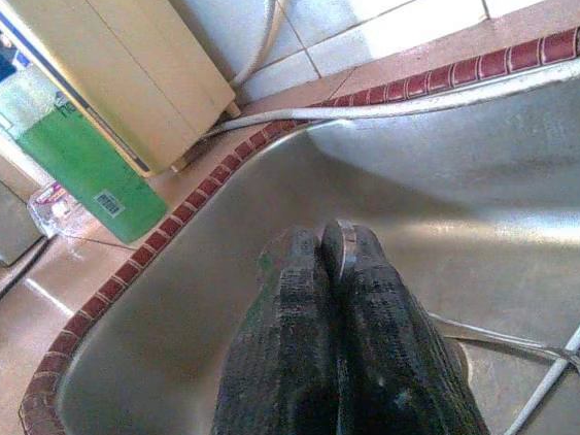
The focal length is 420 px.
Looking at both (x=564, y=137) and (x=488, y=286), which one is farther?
(x=488, y=286)

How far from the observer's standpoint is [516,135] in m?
0.28

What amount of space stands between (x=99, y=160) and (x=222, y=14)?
0.729ft

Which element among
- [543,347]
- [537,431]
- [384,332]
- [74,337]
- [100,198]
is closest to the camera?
[384,332]

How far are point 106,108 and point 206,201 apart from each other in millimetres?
135

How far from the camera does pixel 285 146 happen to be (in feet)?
1.38

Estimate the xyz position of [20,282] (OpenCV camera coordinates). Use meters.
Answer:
(-0.364, 0.088, 0.562)

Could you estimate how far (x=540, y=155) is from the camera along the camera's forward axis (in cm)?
27.6

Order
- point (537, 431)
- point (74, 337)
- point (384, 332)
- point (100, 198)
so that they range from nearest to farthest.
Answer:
point (384, 332) → point (537, 431) → point (74, 337) → point (100, 198)

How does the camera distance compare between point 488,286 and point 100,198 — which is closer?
point 488,286

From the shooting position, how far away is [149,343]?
365 mm

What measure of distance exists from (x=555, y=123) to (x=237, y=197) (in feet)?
0.92

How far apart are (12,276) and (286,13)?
524 mm

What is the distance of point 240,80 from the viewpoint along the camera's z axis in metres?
0.52

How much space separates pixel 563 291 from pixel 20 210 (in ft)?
2.47

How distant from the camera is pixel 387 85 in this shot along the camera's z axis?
1.116ft

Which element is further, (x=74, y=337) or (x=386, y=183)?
(x=386, y=183)

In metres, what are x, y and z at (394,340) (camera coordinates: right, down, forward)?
(0.015, 0.018, 0.061)

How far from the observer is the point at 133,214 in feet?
1.30

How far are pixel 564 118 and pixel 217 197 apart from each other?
0.964 feet

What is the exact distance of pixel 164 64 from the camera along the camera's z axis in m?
0.46

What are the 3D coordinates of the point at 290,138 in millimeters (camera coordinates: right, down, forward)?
(0, -78, 415)

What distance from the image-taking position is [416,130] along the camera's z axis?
1.056 feet
